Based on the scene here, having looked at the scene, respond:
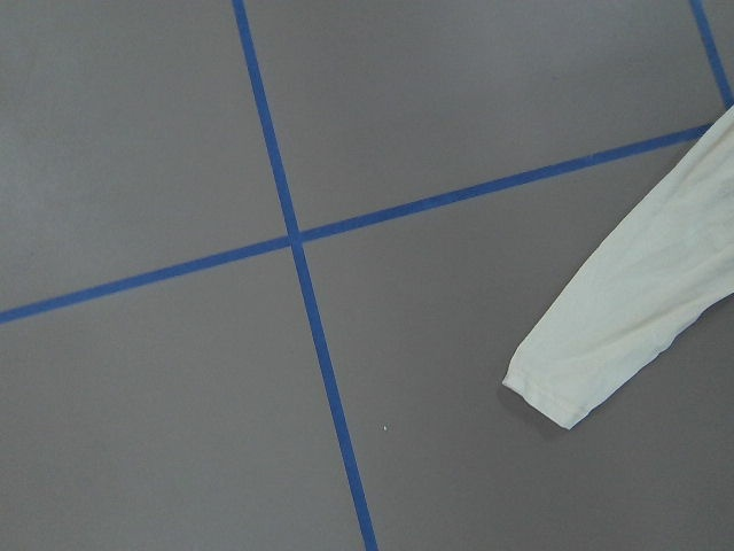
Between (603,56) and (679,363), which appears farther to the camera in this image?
(603,56)

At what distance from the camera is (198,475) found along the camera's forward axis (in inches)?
17.38

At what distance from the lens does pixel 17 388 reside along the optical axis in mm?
452

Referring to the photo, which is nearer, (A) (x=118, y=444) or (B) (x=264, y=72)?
(A) (x=118, y=444)

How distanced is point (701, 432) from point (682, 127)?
26.1cm

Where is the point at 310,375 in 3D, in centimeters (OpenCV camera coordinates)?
(-4.8, 8.2, 44.9)

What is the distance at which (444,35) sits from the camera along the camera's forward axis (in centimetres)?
48.1

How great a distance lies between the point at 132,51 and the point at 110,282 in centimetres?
21.3

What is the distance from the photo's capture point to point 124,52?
1.591 ft

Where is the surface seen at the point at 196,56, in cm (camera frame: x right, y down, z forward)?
(-15.5, -20.1, 48.3)

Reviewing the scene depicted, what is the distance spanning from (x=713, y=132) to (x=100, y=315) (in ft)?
1.815

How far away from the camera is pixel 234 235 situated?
464 mm

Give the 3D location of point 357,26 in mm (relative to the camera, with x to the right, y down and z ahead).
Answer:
(-9, -228, 484)

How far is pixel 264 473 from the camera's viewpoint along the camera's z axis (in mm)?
441

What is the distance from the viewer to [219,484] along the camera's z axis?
440 mm

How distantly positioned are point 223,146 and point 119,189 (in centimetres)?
9.8

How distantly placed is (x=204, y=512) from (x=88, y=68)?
404mm

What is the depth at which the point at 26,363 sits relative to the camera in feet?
1.490

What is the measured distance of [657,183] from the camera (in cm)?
46.3

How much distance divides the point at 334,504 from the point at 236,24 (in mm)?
430

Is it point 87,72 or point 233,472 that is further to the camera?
point 87,72
